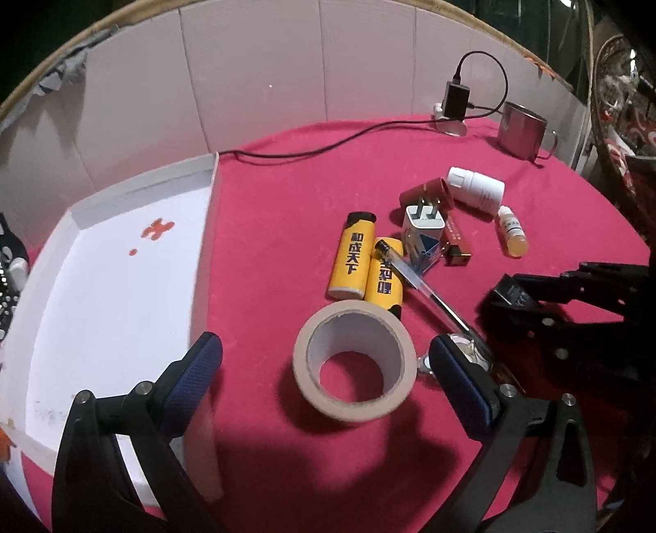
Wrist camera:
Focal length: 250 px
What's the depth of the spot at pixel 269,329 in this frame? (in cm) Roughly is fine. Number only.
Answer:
15
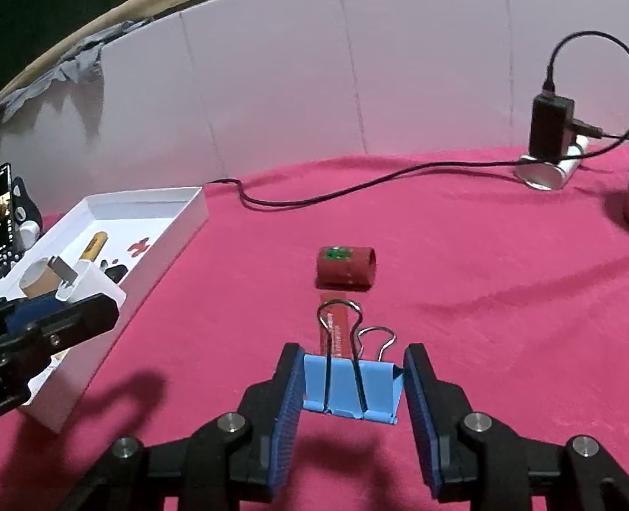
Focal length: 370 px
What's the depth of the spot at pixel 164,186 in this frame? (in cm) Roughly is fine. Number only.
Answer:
52
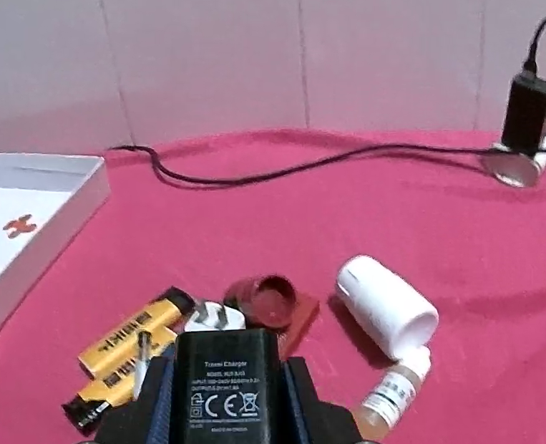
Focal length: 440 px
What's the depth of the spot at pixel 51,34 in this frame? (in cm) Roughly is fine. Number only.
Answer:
40
